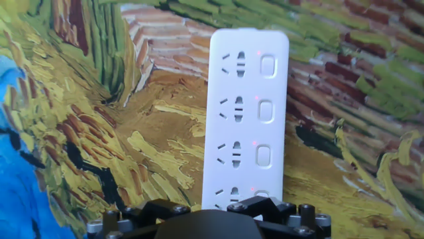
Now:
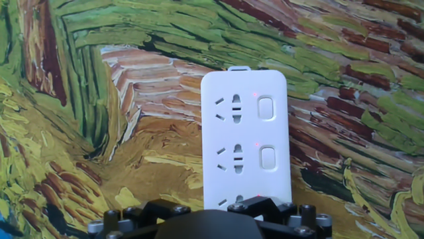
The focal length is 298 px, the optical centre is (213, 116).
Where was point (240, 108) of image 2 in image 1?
[244, 64]
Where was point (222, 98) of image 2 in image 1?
[229, 54]
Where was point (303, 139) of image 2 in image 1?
[300, 98]
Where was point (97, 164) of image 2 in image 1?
[112, 109]
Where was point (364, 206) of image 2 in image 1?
[352, 163]
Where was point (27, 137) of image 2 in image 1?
[52, 82]
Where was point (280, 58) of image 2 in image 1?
[284, 23]
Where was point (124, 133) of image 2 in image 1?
[137, 83]
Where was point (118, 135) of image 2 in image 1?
[132, 84]
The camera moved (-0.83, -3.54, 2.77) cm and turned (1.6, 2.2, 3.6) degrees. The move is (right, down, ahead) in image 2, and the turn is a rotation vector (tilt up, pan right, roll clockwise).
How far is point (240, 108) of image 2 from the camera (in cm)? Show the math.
Same point in image 1: (244, 64)
Lens distortion: small
Corrected for the turn = (244, 64) rotated by (-1.6, -2.2, -3.6) degrees = (229, 71)
Parallax in y = 71 - 108 = -37 px
Pixels from centre = 71 - 116 = -45 px
Depth = (focal length · move down - pixels from centre · move ahead) / parallax = (298 · (-3.54) - (-45) · 2.77) / (-37) = (-1054.92 - (-124.65)) / (-37) = -930.27 / (-37) = 25.1 cm
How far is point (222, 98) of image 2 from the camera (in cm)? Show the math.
Same point in image 1: (229, 54)
Lens distortion: small
Corrected for the turn = (229, 54) rotated by (-1.6, -2.2, -3.6) degrees = (214, 62)
Parallax in y = 62 - 98 = -36 px
Pixels from centre = 62 - 116 = -54 px
Depth = (focal length · move down - pixels from centre · move ahead) / parallax = (298 · (-3.54) - (-54) · 2.77) / (-36) = (-1054.92 - (-149.58)) / (-36) = -905.34 / (-36) = 25.1 cm
